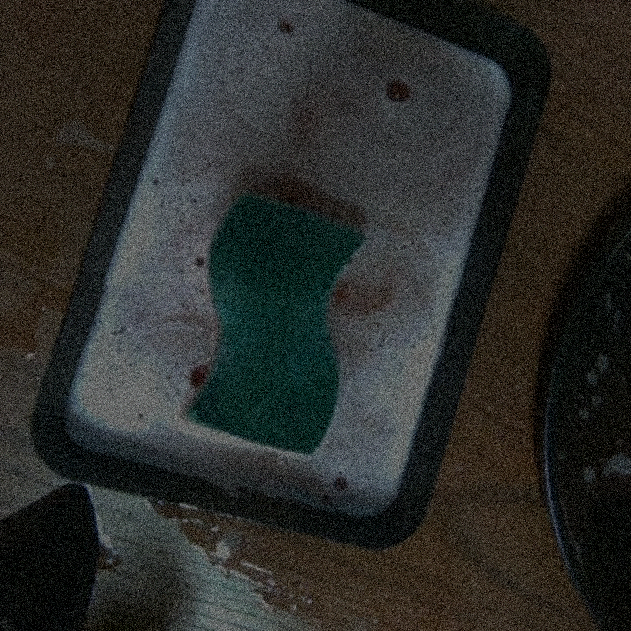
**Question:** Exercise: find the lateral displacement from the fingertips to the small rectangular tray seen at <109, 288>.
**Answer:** It comes to 0.112 m to the left.

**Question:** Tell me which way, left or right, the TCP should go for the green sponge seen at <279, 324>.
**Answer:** I'd say left.

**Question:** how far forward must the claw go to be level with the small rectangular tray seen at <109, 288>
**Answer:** Looks like 0.183 m.

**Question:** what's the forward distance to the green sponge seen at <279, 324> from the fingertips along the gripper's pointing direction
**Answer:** 0.176 m in the pointing direction.

